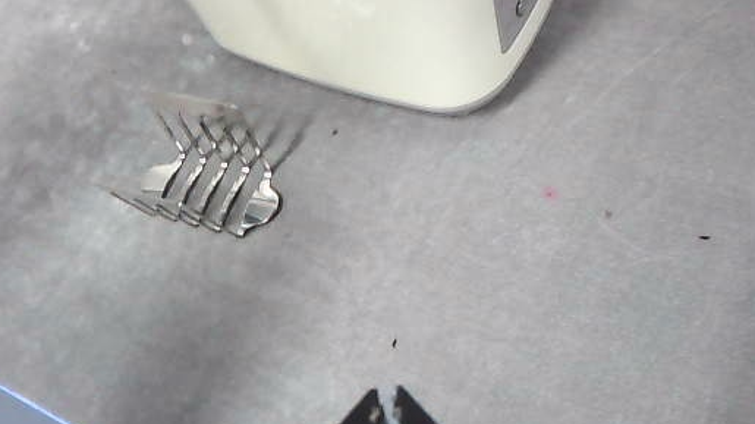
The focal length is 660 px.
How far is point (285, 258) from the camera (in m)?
0.442
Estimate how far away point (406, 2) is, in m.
0.348
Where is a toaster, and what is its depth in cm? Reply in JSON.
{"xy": [412, 16], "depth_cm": 35.7}
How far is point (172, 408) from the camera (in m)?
0.421
